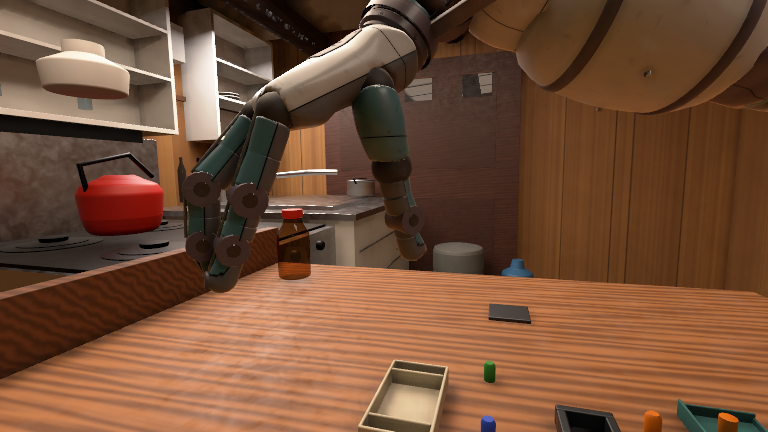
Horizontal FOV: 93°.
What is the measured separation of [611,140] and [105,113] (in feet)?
12.632

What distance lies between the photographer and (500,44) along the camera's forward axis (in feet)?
1.080

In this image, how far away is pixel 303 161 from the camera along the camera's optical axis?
399.4 cm

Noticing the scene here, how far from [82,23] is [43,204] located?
1.227 meters

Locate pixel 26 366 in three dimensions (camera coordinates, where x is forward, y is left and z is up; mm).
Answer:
(576, 560, -236)

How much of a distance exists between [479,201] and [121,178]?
270.0cm

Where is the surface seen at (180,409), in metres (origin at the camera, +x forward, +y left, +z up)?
(0.470, 0.260, -0.247)

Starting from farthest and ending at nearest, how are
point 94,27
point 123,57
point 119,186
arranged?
1. point 123,57
2. point 94,27
3. point 119,186

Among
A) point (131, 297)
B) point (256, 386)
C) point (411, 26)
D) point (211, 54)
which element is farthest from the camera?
point (211, 54)

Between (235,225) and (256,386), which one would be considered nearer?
(235,225)

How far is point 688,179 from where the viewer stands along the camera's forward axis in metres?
3.016

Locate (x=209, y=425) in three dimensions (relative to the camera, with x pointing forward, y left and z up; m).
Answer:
(0.439, 0.208, -0.250)

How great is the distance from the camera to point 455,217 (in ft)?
11.353

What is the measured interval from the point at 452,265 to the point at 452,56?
193.5cm

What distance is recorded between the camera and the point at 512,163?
3267 millimetres

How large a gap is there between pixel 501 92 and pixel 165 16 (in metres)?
2.634

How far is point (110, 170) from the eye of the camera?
2.186 metres

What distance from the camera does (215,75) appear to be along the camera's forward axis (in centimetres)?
296.0

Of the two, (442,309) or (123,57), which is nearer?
(442,309)

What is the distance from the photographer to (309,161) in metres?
3.974

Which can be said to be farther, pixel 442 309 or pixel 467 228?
pixel 467 228

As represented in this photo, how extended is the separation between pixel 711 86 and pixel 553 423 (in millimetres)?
380

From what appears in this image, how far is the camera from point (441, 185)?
136.56 inches
